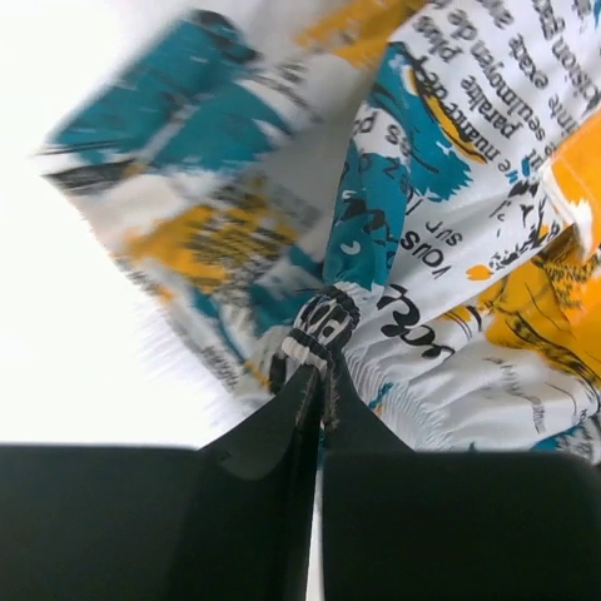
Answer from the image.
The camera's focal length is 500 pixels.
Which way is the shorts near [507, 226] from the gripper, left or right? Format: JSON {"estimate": "right"}
